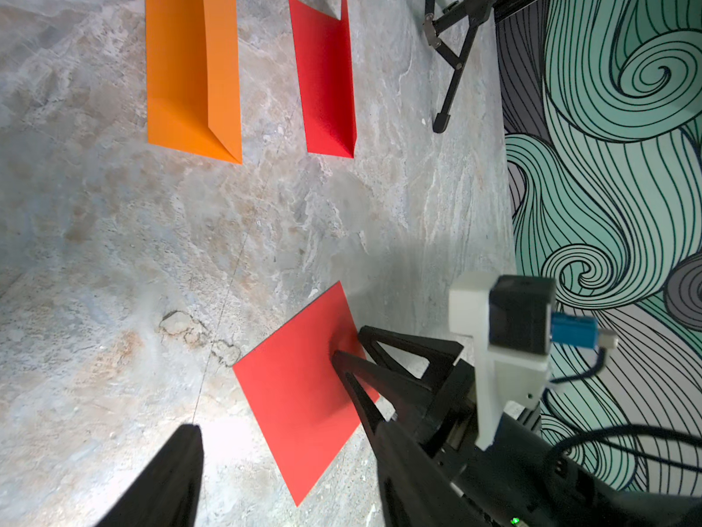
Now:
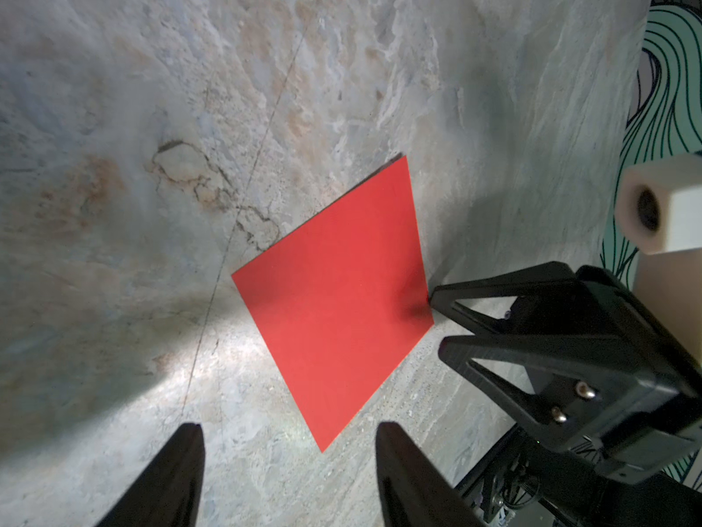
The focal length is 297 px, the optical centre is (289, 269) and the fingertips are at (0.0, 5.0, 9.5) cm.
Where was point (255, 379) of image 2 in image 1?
[229, 461]
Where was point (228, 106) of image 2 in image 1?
[203, 284]
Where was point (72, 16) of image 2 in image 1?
[118, 262]
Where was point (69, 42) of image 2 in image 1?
[116, 274]
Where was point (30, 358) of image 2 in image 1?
[82, 462]
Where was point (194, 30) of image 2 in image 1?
[183, 249]
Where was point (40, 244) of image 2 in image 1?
[94, 388]
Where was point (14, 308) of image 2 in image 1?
[76, 430]
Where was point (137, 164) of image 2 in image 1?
[150, 330]
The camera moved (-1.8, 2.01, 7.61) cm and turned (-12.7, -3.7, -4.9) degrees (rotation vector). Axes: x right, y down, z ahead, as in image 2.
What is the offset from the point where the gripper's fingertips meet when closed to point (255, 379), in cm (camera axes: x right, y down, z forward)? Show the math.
Same point in image 1: (229, 461)
Lens distortion: small, but non-square pixels can throw off triangulation
Depth ≈ 14.2 cm
Right of the camera ≈ -1.6 cm
Down from the camera ≈ 4.9 cm
From the fingertips = (right, down, depth) - fingertips = (-1.6, 4.9, 14.2) - (0.0, 5.0, 9.5) = (-1.6, -0.1, 4.7) cm
Between the fingers? no
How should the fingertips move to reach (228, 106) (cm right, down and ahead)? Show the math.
Same point in image 1: (203, 284)
Lens distortion: small, but non-square pixels can throw off triangulation
Depth ≈ 11.2 cm
Right of the camera ≈ -2.3 cm
Down from the camera ≈ -5.7 cm
From the fingertips = (right, down, depth) - fingertips = (-2.3, -5.7, 11.2) - (0.0, 5.0, 9.5) = (-2.3, -10.7, 1.7) cm
Between the fingers? no
